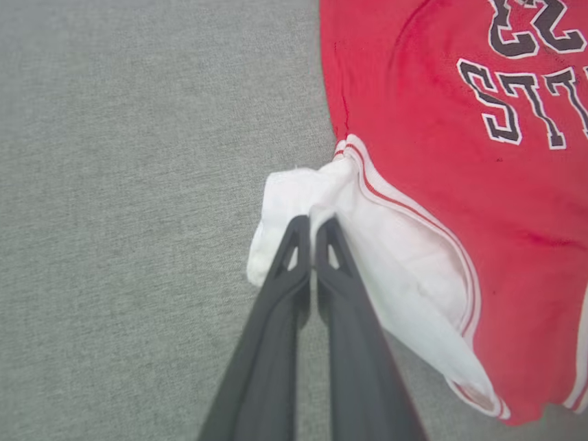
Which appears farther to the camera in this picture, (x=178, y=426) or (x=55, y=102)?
(x=55, y=102)

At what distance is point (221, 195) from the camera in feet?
0.643

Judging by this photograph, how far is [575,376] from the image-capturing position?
0.527 feet

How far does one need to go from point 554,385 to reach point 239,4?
32.3 centimetres

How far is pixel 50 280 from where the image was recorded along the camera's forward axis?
18.5 centimetres

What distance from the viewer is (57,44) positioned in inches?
9.53

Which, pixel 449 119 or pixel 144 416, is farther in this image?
pixel 449 119

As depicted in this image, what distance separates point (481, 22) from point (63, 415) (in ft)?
1.189

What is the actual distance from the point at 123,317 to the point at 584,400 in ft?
0.799

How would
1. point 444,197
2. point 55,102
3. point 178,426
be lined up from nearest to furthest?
point 178,426 → point 444,197 → point 55,102

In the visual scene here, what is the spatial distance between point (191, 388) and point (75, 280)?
0.082m

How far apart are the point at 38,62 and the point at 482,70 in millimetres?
312

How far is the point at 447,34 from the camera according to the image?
0.765ft

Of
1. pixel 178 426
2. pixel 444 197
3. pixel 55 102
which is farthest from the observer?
pixel 55 102

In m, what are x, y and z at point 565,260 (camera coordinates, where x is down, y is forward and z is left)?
(0.024, 0.177, -0.156)

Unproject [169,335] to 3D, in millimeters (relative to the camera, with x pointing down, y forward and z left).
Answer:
(57, 176, 62)

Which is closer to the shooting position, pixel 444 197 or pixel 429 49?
pixel 444 197

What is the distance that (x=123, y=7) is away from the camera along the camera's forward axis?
0.257 metres

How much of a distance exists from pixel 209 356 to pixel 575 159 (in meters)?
0.250

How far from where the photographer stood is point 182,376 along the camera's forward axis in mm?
171

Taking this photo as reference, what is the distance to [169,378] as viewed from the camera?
171 mm

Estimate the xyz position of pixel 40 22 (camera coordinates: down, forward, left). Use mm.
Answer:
(-150, 254, 192)

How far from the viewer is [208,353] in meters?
0.174
